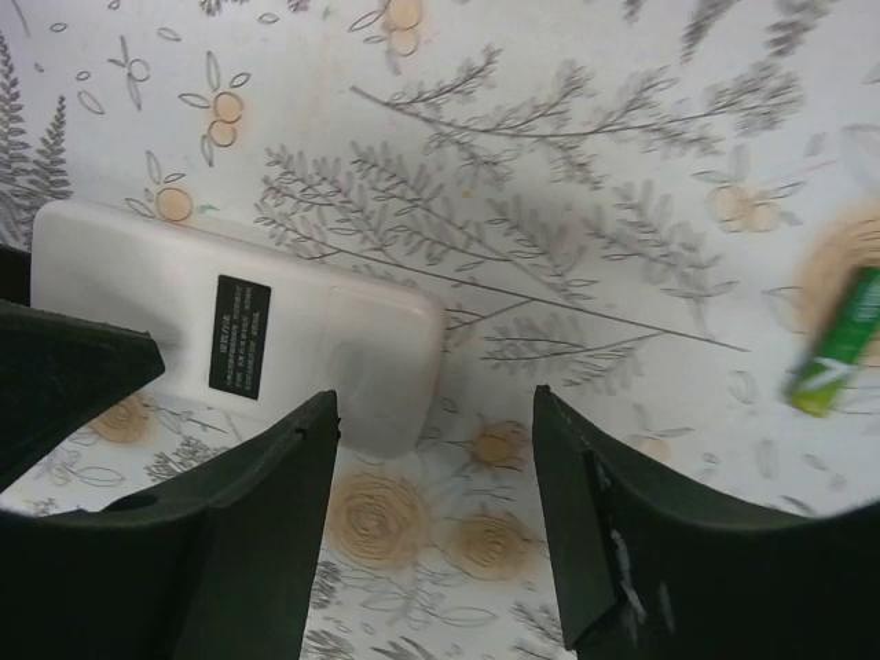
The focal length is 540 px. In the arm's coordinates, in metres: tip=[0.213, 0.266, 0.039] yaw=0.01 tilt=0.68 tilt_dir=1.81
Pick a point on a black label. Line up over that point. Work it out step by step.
Black label: at (242, 301)
Going straight down, the gripper lands at: (451, 378)
Gap right in the picture ≈ -0.060 m
Gap up in the picture ≈ 0.027 m
Picture right, in the arm's axes = (cos(yaw), sin(yaw)) = (cos(0.01), sin(0.01)) = (1.000, 0.010)
Picture up, in the arm's axes = (-sin(yaw), cos(yaw)) = (-0.010, 1.000)
Move = gap right * picture right + gap up * picture up = -0.060 * (1.000, 0.010) + 0.027 * (-0.010, 1.000) = (-0.060, 0.026) m
Target = tip + move = (0.213, 0.266) + (-0.060, 0.026) = (0.153, 0.292) m
Distance to move = sqrt((-0.060)^2 + 0.026^2) = 0.065 m
Lined up before moving (within 0.02 m)? 0.065 >= 0.02, so no
